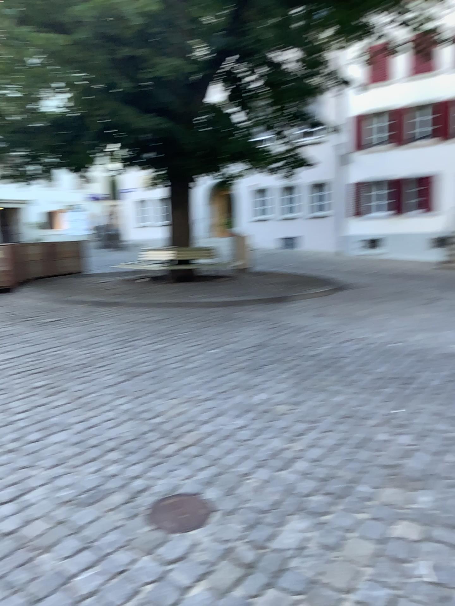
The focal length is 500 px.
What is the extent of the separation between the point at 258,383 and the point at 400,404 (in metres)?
1.13

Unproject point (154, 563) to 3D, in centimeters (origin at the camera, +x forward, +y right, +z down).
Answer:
(195, -28, 104)

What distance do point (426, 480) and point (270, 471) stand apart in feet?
2.58

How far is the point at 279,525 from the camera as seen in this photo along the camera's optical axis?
2201 millimetres

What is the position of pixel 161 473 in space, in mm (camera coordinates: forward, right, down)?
(2682, -349, 948)

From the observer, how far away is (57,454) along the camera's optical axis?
2906 millimetres

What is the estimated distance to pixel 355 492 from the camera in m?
2.44

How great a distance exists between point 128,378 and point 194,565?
248 centimetres

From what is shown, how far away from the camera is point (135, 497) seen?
2.45m

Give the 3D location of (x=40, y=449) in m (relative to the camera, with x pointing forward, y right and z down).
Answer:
(2.97, -1.10, 0.91)

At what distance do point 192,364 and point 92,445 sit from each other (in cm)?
173

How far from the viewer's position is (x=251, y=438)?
309cm

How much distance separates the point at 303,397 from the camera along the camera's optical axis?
379 cm

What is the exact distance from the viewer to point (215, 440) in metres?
3.07

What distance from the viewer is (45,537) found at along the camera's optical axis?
2.14m

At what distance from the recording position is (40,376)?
172 inches

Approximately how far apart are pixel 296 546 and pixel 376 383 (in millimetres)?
2262
